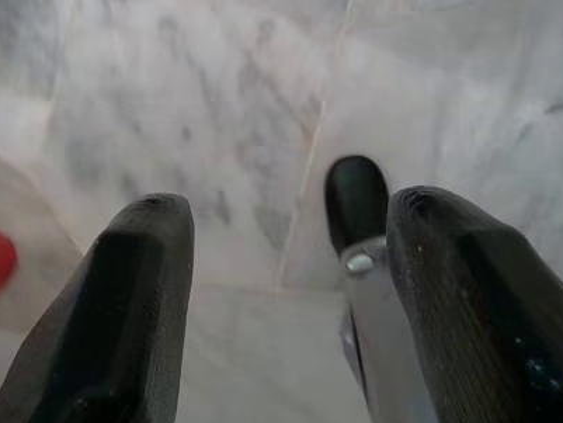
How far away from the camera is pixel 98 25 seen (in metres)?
0.678

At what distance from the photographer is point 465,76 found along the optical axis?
64.3 cm

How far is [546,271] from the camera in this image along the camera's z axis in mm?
74

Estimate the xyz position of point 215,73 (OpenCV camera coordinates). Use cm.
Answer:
(-7.9, -16.5, 66.9)

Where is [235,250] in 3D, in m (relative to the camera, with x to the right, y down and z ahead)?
(-0.057, 0.047, 0.693)

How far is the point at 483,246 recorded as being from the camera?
0.077 metres

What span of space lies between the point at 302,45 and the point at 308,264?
25.7 cm

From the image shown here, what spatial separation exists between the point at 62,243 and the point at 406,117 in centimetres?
45.7

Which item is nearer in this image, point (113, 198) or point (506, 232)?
point (506, 232)

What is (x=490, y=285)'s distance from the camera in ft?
0.231

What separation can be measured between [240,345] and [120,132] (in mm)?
299

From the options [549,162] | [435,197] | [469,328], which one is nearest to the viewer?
[469,328]

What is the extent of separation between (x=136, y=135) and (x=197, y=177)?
3.64 inches

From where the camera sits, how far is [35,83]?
2.292ft

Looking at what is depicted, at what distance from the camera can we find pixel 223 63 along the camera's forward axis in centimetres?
66.6

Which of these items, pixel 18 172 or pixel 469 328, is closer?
pixel 469 328

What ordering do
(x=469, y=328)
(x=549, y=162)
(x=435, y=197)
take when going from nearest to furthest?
(x=469, y=328)
(x=435, y=197)
(x=549, y=162)

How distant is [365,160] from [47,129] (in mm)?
401

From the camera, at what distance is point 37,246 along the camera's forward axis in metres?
0.732

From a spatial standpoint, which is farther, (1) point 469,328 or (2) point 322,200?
(2) point 322,200

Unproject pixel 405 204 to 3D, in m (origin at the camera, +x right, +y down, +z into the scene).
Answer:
(0.021, -0.001, 0.100)

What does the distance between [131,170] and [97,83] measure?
11.7 cm

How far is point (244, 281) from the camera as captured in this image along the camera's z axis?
69.6 cm
